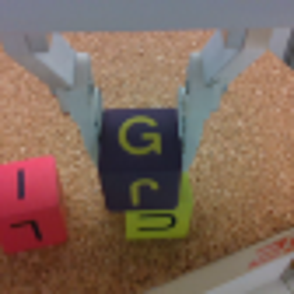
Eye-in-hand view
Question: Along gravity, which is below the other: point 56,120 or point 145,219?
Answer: point 56,120

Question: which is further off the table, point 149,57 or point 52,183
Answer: point 52,183

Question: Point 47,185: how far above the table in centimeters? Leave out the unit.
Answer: 3.6

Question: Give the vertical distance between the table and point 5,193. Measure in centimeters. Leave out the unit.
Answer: 3.6

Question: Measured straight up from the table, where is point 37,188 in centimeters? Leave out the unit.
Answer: 3.6

